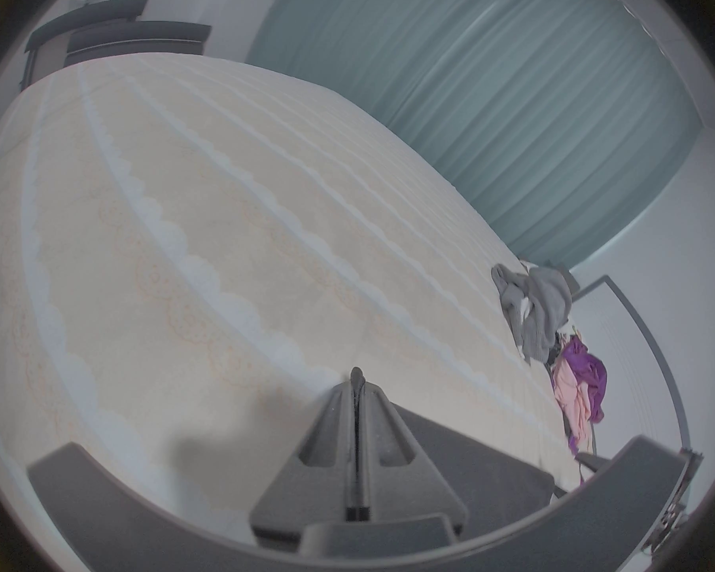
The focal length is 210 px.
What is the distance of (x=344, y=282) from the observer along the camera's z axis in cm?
14.2

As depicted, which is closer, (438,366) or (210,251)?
(210,251)

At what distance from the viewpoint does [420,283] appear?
0.651ft

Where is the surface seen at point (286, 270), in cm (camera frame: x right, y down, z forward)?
(-4.3, -0.9, 12.0)

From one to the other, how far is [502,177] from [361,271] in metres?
1.471

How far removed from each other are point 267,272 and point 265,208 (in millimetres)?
57

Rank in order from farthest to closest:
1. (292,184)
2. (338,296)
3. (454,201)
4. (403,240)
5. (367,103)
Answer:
(367,103), (454,201), (403,240), (292,184), (338,296)

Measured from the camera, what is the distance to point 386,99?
106.3 centimetres

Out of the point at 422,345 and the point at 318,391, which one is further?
the point at 422,345

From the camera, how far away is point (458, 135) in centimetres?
103.6

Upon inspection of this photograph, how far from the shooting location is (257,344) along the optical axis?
0.089 m

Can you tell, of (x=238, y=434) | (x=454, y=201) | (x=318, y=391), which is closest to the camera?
(x=238, y=434)

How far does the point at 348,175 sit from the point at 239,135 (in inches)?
5.45

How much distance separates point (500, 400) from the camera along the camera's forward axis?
0.175m

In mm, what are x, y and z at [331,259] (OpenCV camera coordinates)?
(-19, -19, 146)

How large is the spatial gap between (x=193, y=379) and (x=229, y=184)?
0.438 feet

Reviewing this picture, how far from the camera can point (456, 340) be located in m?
0.183

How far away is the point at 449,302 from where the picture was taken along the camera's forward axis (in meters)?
0.212

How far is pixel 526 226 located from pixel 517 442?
1.537 meters

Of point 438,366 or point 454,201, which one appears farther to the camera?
point 454,201

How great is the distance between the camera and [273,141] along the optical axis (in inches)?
7.67

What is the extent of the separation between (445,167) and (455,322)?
4.505 ft

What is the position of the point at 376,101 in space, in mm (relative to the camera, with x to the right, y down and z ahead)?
(130, -1244, 1090)
